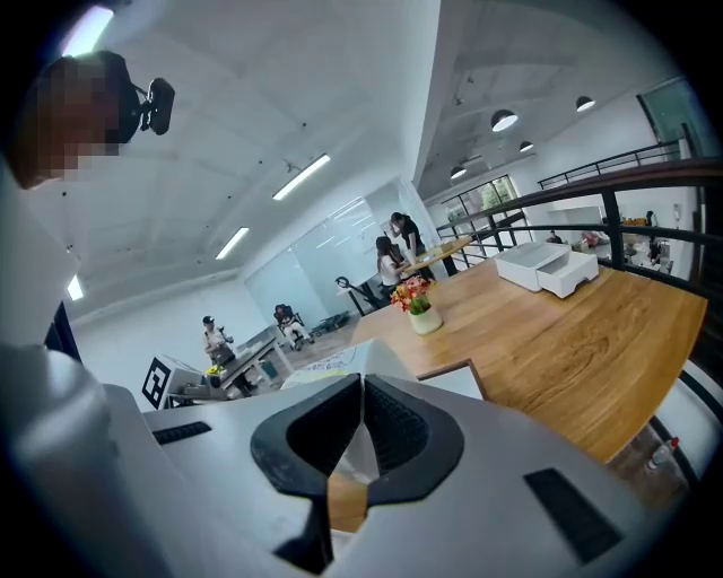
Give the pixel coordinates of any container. x=463, y=382
